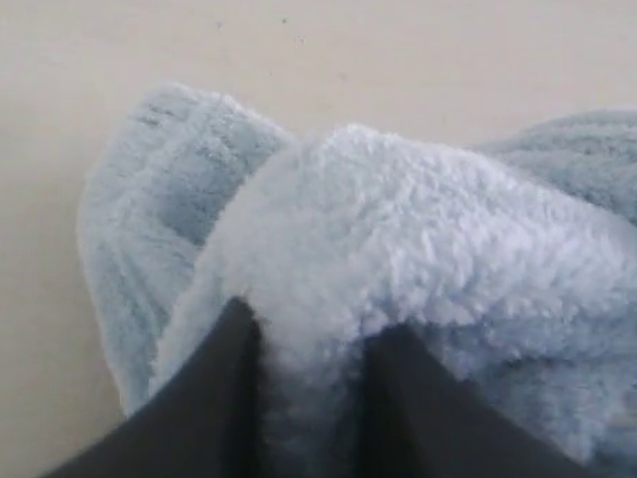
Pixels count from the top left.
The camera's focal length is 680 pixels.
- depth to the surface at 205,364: 9 centimeters
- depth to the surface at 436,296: 11 centimeters
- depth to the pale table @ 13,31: 21 centimeters
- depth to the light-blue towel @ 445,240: 11 centimeters
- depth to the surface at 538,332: 12 centimeters
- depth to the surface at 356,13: 25 centimeters
